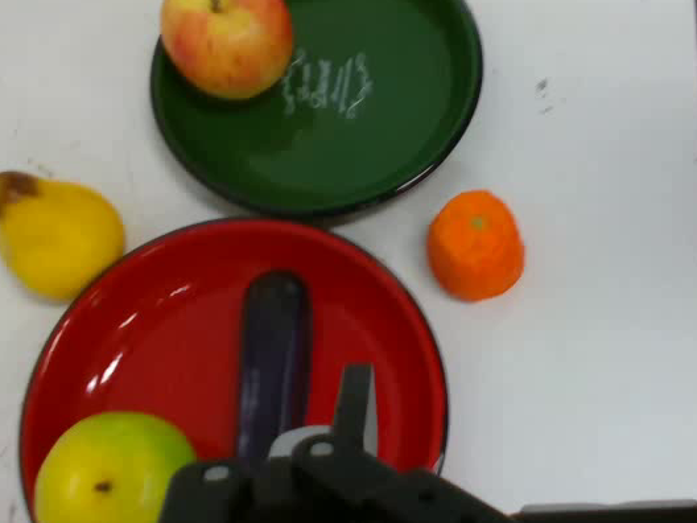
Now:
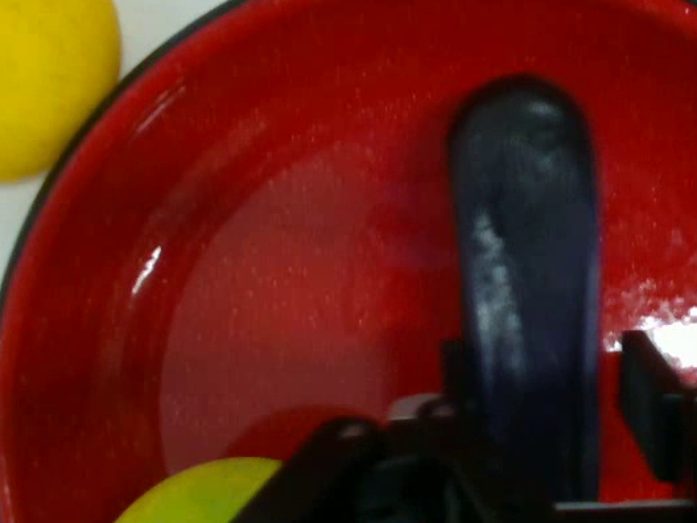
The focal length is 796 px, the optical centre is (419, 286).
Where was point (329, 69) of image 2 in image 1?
[209, 264]
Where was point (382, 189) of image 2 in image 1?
[226, 317]
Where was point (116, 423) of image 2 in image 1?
[84, 412]
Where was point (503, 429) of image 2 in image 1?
[243, 398]
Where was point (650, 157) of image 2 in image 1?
[342, 310]
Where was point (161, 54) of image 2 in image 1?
[137, 250]
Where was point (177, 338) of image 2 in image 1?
[121, 376]
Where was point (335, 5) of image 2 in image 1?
[211, 238]
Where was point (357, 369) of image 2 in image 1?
[200, 395]
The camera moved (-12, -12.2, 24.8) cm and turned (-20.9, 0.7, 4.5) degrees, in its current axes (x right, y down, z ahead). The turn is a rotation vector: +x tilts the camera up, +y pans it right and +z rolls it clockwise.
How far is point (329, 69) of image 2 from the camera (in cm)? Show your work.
In image 1: (209, 264)
Lens distortion: small
With the camera's turn undone = (209, 264) rotated by (20.9, -0.7, -4.5) degrees = (168, -25)
Disparity in x = 168 - 329 = -161 px
Pixels from centre = 168 - 419 = -251 px
Depth = (focal length * move right - pixels from centre * move ahead) / disparity = (796 * (-12) - (-251) * 24.8) / (-161) = (-9552 - (-6224.8)) / (-161) = -3327.2 / (-161) = 20.7 cm
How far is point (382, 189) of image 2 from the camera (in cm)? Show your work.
In image 1: (226, 317)
Lens distortion: small
With the camera's turn undone = (226, 317) rotated by (20.9, -0.7, -4.5) degrees = (197, 34)
Disparity in x = 197 - 382 = -185 px
Pixels from centre = 197 - 419 = -222 px
Depth = (focal length * move right - pixels from centre * move ahead) / disparity = (796 * (-12) - (-222) * 24.8) / (-185) = (-9552 - (-5505.6)) / (-185) = -4046.4 / (-185) = 21.9 cm
